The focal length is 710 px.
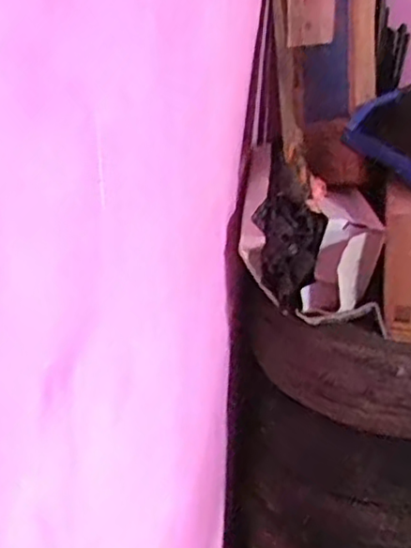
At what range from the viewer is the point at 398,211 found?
45.03 inches

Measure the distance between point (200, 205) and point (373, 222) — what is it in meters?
0.39

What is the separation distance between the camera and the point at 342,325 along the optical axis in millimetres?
1236

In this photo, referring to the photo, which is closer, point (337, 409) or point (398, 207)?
point (398, 207)

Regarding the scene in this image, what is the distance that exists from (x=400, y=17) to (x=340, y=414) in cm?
78.7

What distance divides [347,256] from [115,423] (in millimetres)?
604

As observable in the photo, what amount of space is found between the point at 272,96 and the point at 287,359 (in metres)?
0.47

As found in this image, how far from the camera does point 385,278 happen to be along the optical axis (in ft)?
3.93

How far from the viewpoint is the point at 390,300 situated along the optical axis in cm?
120.6

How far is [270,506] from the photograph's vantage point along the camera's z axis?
1.46 m

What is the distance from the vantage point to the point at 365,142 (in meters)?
1.25

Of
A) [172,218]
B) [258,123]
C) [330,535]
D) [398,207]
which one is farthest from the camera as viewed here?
[330,535]

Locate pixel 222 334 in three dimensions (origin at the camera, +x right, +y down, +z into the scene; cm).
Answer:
(2.9, 10.1, 118.7)

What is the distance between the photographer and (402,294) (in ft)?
3.91

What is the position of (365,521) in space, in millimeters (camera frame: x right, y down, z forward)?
(313, 483, 1388)

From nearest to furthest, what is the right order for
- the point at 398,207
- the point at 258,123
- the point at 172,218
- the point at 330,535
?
the point at 172,218 → the point at 398,207 → the point at 258,123 → the point at 330,535

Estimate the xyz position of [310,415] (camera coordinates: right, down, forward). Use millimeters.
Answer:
(192, 259, 1306)

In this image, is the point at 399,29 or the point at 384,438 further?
the point at 399,29

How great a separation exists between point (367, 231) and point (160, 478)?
51.6cm

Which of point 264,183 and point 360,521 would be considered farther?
point 360,521

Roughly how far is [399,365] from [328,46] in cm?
58.8

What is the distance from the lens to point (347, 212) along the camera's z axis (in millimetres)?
1219

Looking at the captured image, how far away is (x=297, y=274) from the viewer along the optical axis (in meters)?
1.19
